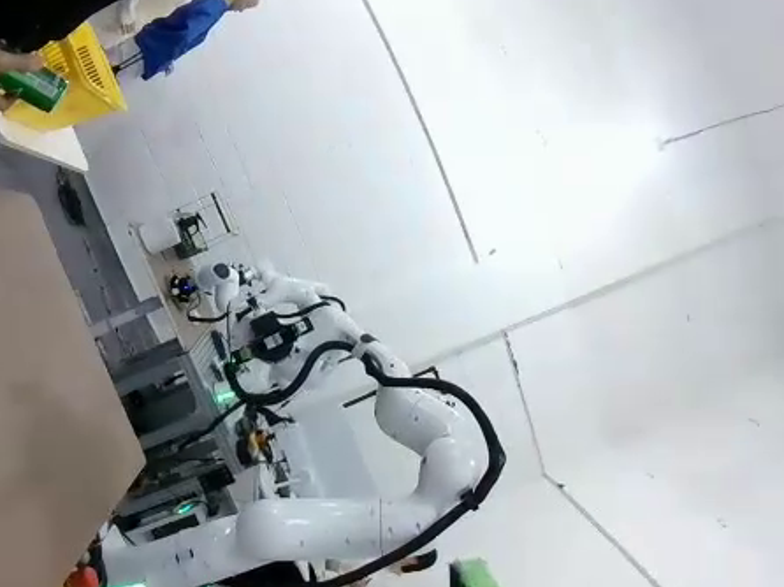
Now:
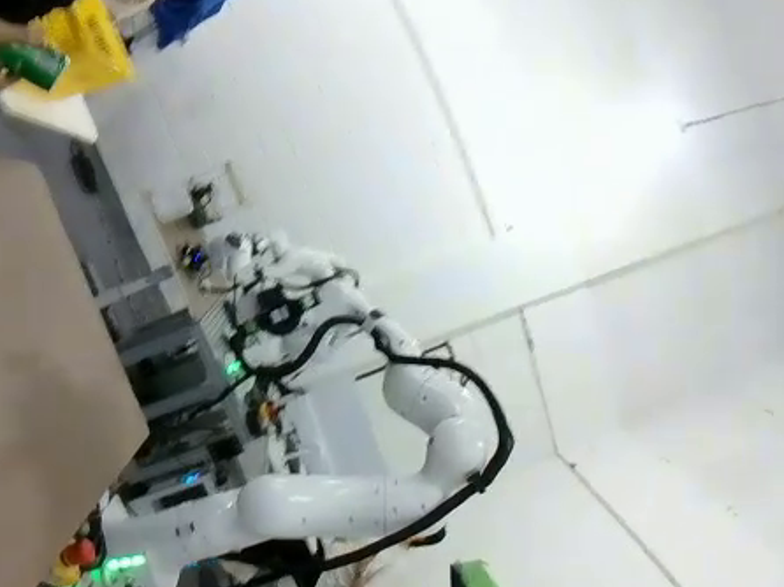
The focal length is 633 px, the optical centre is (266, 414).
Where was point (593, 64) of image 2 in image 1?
[572, 86]
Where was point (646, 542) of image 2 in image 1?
[637, 557]
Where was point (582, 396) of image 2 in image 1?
[569, 416]
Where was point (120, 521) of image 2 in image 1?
[119, 549]
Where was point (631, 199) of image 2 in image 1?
[613, 219]
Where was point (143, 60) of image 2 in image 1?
[129, 89]
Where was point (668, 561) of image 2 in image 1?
[660, 575]
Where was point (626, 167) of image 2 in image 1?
[607, 188]
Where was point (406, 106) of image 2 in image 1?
[388, 133]
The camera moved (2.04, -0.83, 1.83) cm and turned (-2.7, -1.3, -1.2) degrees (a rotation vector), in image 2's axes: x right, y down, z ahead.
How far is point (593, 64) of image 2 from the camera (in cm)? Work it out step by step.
Same point in image 1: (572, 86)
Lens distortion: too large to triangulate
Depth by eye ≈ 363.2 cm
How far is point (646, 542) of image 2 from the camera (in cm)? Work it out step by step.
Same point in image 1: (637, 557)
Lens distortion: too large to triangulate
Depth by eye ≈ 351.9 cm
